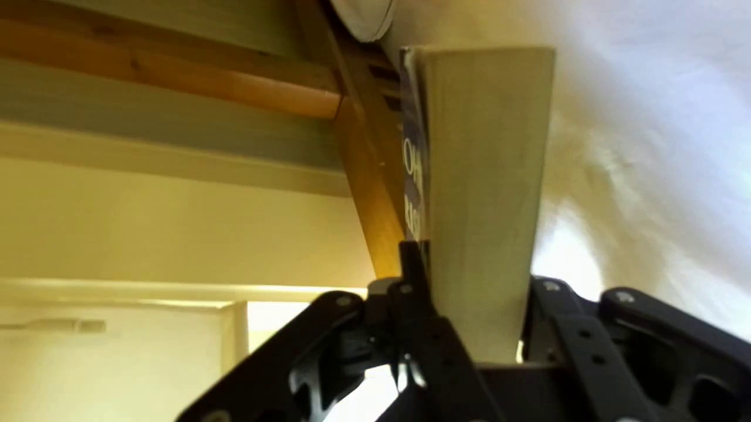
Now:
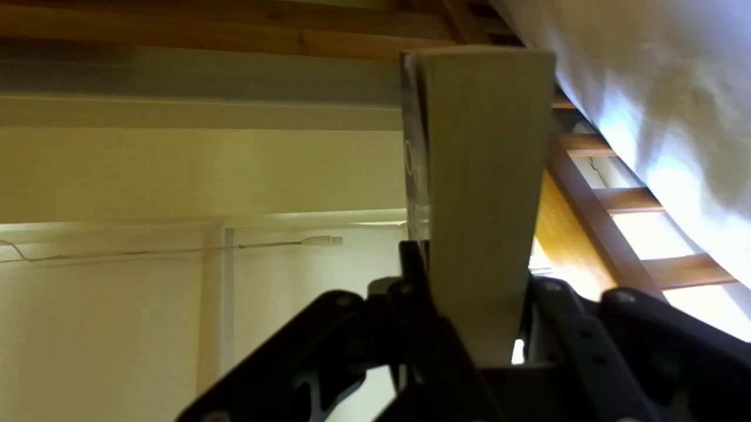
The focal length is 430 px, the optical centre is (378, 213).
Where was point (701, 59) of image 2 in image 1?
[595, 129]
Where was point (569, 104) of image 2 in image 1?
hidden
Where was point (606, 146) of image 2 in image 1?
hidden
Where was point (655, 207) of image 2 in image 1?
hidden
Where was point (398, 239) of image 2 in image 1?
[207, 331]
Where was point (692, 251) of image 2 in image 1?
hidden
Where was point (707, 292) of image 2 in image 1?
out of view
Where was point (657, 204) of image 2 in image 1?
hidden
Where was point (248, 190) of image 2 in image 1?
out of view
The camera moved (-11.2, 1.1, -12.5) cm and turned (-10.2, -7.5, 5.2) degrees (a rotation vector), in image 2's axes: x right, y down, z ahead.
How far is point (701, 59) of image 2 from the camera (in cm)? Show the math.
Match in image 1: (595, 129)
Lens distortion: small
With the camera's turn undone = (595, 129) rotated by (10.2, 7.5, -5.2) degrees = (674, 9)
Shift in y = 9 - 59 = -50 px
Pixels from centre = 9 - 213 = -204 px
Depth = (focal length * move down - pixels from centre * move ahead) / shift = (430 * 1.1 - (-204) * (-12.5)) / (-50) = (473 - 2550) / (-50) = -2077 / (-50) = 41.5 cm
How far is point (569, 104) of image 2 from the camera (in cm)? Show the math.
Match in image 1: hidden, so can't triangulate
Depth ~ 62.5 cm
